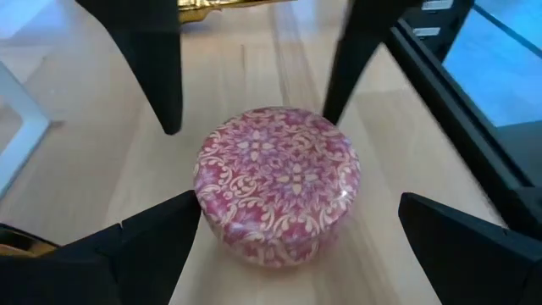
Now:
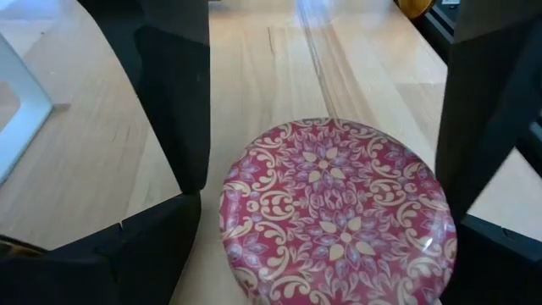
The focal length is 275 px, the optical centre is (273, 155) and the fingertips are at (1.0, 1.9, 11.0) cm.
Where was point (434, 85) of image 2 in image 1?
[385, 92]
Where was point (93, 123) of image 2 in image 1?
[84, 136]
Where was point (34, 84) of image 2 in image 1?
[33, 104]
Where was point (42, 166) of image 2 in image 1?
[40, 175]
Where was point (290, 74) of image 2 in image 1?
[257, 85]
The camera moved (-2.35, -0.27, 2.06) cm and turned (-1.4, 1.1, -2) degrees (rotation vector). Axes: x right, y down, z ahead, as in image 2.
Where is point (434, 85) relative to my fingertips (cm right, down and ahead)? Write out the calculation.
Same point in image 1: (385, 92)
Lens distortion: small
Without the rotation = (385, 92) rotated by (1.4, -1.1, 2) degrees = (382, 89)
Disparity in x = 382 − 434 = -52 px
Pixels from centre = 382 − 273 = 109 px
Depth = (focal length × move right − pixels from centre × move ahead) ÷ disparity = (275 × (-2.35) − 109 × 2.06) ÷ (-52) = (-646.25 − 224.54) ÷ (-52) = -870.79 ÷ (-52) = 16.7 cm
Right of the camera ≈ 9.9 cm
Down from the camera ≈ -4.3 cm
From the fingertips = (right, down, depth) − fingertips = (9.9, -4.3, 16.7) − (1.0, 1.9, 11.0) = (8.9, -6.2, 5.7) cm
Between the fingers? no
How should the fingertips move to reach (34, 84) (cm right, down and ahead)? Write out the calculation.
Same point in image 1: (33, 104)
Lens distortion: small
Without the rotation = (33, 104) rotated by (1.4, -1.1, 2) degrees = (24, 87)
Disparity in x = 24 − 34 = -10 px
Pixels from centre = 24 − 273 = -249 px
Depth = (focal length × move right − pixels from centre × move ahead) ÷ disparity = (275 × (-2.35) − (-249) × 2.06) ÷ (-10) = (-646.25 − (-512.94)) ÷ (-10) = -133.31 ÷ (-10) = 13.3 cm
Right of the camera ≈ -11.7 cm
Down from the camera ≈ -3.5 cm
From the fingertips = (right, down, depth) − fingertips = (-11.7, -3.5, 13.3) − (1.0, 1.9, 11.0) = (-12.7, -5.4, 2.3) cm
Between the fingers? no
